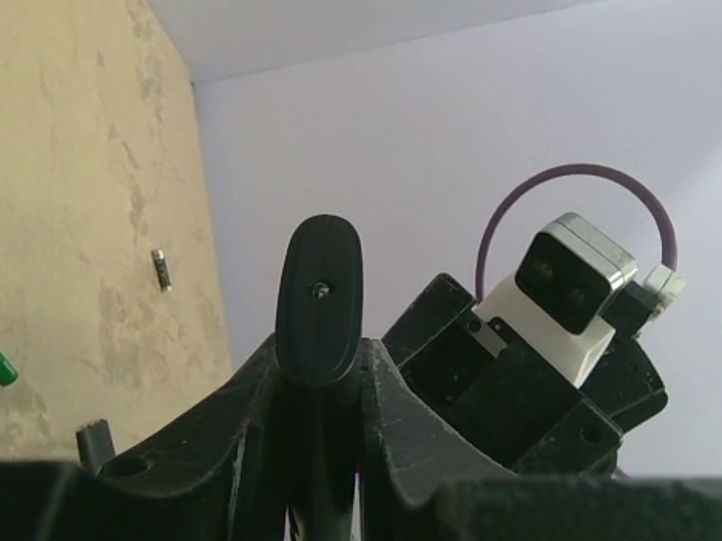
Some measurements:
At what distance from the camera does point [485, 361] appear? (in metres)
around 0.286 meters
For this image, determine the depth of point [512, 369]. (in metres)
around 0.273 meters
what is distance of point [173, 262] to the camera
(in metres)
around 0.663 meters
